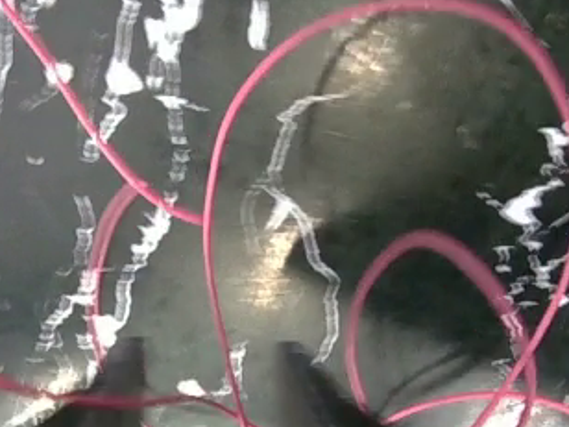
### Of pixel 442,30 and pixel 115,387, which one is farther from the camera?
Pixel 442,30

### Can you tell how far pixel 507,378 is from the camera, in centimeters? No need to be exact. Don't use digits.
Fifteen centimetres

### Which is nearest the camera out of pixel 547,289 and pixel 45,19?
Pixel 547,289

### Estimate the real-world distance between pixel 492,178 and pixel 507,378. Give it in centimeters. No need to be exact. Don't use digits.
Four centimetres

### I need the actual distance from pixel 45,19 to pixel 442,30, not the on-screen one. Give it in centimeters. No need to be exact. Don't use digits.
Ten centimetres

